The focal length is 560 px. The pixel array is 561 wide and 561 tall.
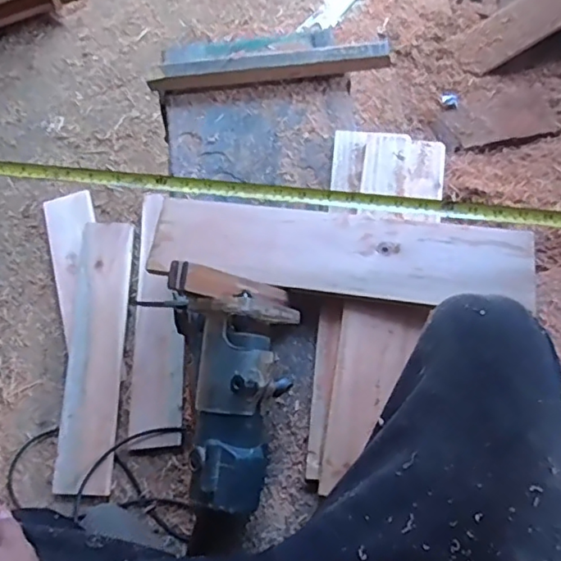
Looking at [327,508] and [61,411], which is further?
[61,411]

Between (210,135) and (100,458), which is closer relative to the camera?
(210,135)

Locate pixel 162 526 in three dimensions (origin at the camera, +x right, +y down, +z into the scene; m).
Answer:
(-0.214, 0.448, 1.017)

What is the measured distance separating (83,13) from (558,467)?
1568 millimetres

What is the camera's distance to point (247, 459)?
0.530m

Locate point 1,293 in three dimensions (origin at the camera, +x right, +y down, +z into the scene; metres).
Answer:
(-0.602, 0.027, 1.203)

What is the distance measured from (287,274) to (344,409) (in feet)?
0.551

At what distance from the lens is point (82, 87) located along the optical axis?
1.405 m

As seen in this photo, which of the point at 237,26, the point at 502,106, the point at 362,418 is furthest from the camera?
the point at 237,26

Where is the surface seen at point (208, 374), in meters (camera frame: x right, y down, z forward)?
(-0.072, 0.094, 0.559)

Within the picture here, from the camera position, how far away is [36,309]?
119.4cm

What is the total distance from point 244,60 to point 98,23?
91.7cm

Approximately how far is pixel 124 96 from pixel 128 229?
1.260 feet

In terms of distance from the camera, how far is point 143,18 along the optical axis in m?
1.499

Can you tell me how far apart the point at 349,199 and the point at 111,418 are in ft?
2.375

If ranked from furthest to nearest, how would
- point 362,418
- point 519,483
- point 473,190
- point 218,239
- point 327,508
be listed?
point 473,190, point 218,239, point 362,418, point 327,508, point 519,483

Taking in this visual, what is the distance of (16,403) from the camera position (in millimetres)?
1111

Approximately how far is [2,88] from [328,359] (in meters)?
1.229

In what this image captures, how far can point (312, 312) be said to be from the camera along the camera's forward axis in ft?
2.154

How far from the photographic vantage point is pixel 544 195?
101.7cm

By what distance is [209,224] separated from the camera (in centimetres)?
69.6

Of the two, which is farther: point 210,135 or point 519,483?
point 210,135

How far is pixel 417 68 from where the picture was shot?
1.408 metres
